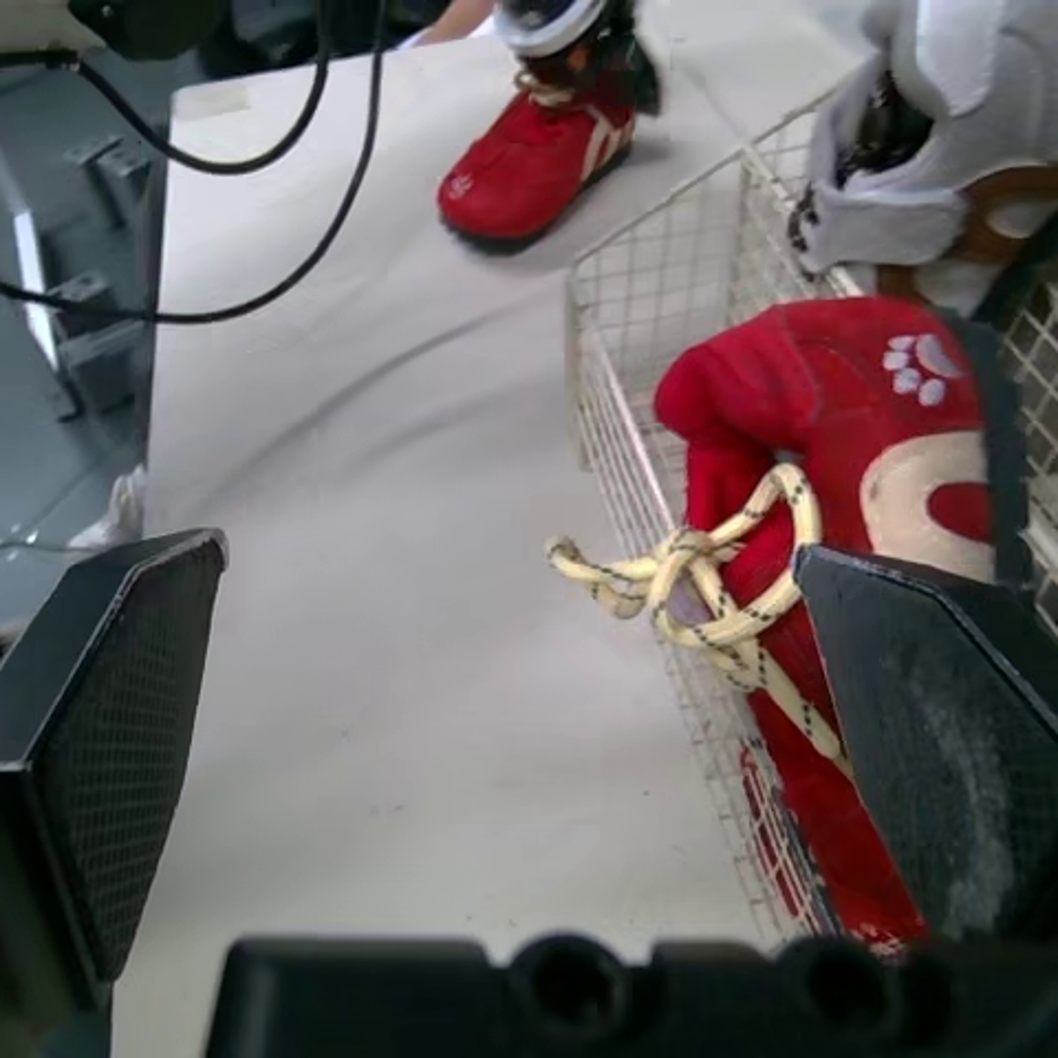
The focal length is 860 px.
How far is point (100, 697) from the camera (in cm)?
6.7
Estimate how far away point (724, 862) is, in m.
0.28
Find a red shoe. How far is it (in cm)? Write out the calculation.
Position in the image: (554, 142)
Edge pixels: (488, 130), (579, 195)
Apparent span = √((579 - 488)² + (195 - 130)²) = 112 px
True span ≈ 6.4 cm
Depth = focal length × true span / apparent span = 860 × 6.4 / 112 = 49.1 cm
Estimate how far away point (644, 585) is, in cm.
20.4
